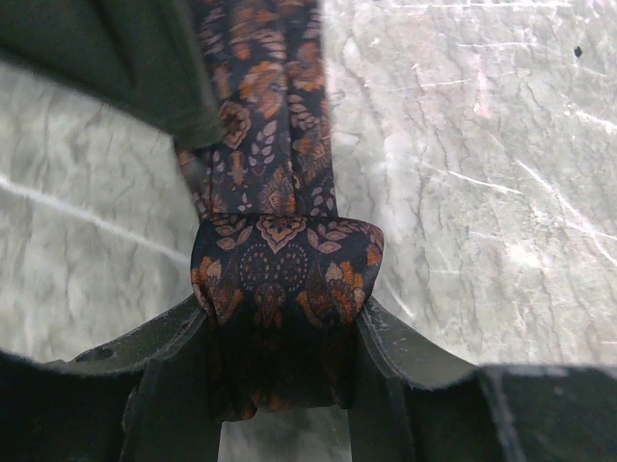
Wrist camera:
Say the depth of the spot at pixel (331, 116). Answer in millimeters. 179 millimeters
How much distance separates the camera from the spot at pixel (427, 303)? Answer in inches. 6.3 inches
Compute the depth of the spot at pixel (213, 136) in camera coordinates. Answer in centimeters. 15.9 centimeters
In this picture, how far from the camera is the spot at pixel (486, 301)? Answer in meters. 0.162 meters
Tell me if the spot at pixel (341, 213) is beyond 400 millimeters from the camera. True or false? false
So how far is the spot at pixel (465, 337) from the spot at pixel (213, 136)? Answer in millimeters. 123 millimeters
